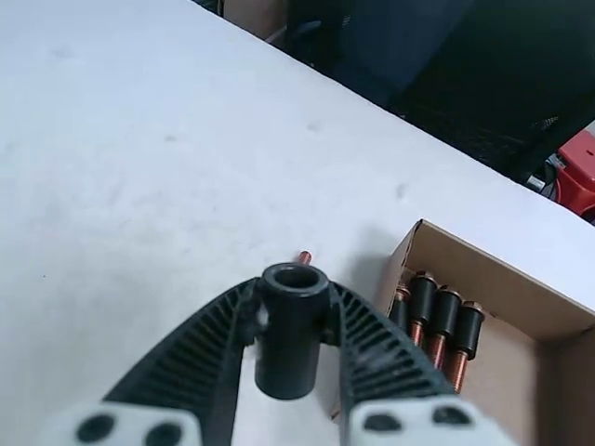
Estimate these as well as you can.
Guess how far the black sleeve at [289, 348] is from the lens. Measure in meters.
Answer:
0.124 meters.
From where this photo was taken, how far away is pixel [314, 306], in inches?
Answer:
4.7 inches.
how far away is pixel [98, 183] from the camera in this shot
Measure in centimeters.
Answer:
31.2 centimeters.
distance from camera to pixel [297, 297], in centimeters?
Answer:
11.6 centimeters.
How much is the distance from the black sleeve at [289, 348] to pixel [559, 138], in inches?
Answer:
25.3 inches.
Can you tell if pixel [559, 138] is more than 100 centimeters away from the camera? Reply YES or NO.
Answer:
NO.
